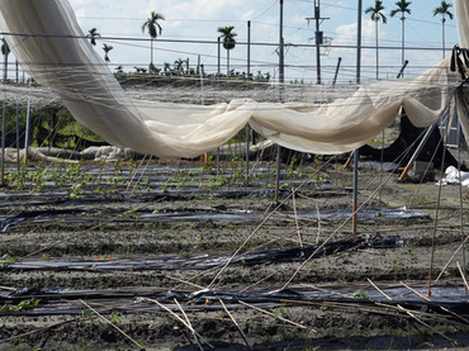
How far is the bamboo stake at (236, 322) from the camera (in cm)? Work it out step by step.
Edge pixels: (219, 299), (252, 348)
Real size ≈ 47.3 cm
Size in the image = √((252 - 219)² + (348 - 299)²) = 59 px
Focal length ≈ 690 px
Depth = focal length · real size / size in the image = 690 · 47.3 / 59 = 553.2 cm
